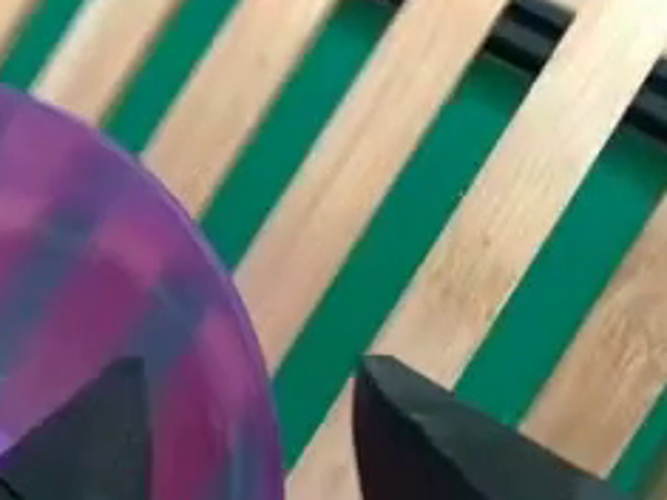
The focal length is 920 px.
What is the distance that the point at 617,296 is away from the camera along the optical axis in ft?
0.51

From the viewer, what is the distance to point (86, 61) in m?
0.17

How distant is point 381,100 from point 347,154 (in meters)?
0.01

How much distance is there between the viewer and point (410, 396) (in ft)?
0.32

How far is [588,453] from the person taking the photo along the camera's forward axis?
15.1 cm

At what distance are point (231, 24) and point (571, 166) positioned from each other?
0.06 meters

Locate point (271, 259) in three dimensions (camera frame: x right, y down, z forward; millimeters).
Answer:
(-11, 2, 158)

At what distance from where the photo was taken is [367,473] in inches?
4.09

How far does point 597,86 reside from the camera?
6.27 inches

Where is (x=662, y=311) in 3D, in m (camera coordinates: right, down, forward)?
(0.050, 0.010, 0.153)

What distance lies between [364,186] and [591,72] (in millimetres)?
41

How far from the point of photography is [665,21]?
0.526 feet

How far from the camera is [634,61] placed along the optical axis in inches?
6.28

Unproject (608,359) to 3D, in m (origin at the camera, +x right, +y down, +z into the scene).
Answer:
(0.042, 0.017, 0.153)

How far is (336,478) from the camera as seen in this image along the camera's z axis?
0.502 feet

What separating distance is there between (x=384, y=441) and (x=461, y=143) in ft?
0.77
